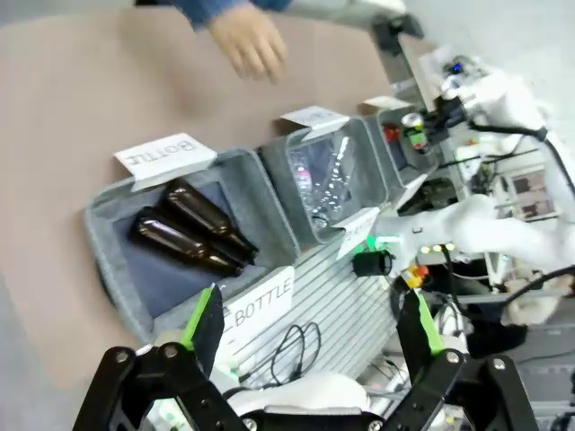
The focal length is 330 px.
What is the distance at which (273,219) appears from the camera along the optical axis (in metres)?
0.551

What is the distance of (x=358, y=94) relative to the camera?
3.042 feet

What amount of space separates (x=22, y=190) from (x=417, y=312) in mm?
508

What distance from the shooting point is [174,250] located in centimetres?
49.0

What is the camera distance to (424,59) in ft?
5.890

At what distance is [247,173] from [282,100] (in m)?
0.263

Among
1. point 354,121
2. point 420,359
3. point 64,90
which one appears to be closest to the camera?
point 420,359

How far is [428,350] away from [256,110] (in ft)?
2.103

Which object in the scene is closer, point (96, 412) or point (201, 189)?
point (96, 412)

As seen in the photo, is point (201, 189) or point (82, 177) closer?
point (82, 177)

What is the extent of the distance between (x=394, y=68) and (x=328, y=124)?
9.336 feet

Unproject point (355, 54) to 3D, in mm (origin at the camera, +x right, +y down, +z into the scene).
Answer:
(222, -545, 960)

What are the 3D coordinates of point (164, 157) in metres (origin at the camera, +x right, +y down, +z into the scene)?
(-0.187, -0.096, 0.468)

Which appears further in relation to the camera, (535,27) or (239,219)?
(535,27)

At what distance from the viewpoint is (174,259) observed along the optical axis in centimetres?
50.2

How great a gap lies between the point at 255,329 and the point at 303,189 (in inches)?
11.09

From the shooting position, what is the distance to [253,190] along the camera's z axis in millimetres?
559

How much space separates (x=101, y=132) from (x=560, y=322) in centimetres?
379.7

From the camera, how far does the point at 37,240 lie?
0.370 metres

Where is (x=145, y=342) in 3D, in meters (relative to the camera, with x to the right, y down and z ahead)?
(-0.190, 0.163, 0.385)

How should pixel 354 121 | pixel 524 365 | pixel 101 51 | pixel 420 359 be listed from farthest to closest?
1. pixel 524 365
2. pixel 354 121
3. pixel 101 51
4. pixel 420 359

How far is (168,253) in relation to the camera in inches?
19.38

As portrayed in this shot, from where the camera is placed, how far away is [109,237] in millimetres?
421
